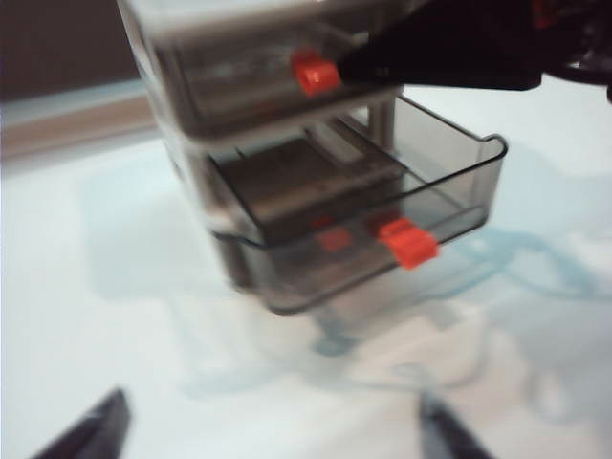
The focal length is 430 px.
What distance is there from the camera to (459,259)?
0.946 ft

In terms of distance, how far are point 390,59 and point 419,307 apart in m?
0.142

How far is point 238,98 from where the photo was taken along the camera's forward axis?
20.5cm

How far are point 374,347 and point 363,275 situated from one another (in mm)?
60

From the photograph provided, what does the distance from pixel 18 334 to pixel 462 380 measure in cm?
27.6

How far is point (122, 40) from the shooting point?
0.512m

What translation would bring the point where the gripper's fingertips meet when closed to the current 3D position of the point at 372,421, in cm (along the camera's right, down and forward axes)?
(3.7, 5.4, 11.6)

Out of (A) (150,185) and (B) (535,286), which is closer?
(B) (535,286)

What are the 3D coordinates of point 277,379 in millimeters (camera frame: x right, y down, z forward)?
(-20, 80, 235)

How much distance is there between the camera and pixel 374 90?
0.227 m

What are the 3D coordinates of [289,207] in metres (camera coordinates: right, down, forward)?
(-0.014, -0.013, 0.242)

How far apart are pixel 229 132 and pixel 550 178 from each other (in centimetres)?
26.7

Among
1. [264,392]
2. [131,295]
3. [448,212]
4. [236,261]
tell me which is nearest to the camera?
[448,212]

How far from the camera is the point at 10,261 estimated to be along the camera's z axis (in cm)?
34.7

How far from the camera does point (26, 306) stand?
0.999 ft

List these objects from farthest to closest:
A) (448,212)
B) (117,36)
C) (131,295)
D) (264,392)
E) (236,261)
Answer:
(117,36) → (131,295) → (236,261) → (264,392) → (448,212)

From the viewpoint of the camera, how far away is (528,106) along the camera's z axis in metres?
0.451

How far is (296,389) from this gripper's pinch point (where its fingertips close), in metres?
0.141

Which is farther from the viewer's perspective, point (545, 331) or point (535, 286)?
point (535, 286)

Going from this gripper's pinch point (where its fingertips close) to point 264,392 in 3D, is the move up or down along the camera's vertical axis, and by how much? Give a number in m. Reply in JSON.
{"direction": "down", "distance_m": 0.048}

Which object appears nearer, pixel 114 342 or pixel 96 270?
pixel 114 342

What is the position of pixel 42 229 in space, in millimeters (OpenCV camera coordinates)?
(-233, -1, 375)

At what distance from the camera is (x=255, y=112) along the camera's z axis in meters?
0.212

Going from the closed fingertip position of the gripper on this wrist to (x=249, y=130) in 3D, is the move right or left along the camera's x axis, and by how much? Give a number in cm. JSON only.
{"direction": "left", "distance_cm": 2.3}

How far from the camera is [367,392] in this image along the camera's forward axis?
222 millimetres

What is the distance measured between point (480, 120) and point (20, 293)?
1.404 ft

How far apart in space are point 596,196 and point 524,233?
73 millimetres
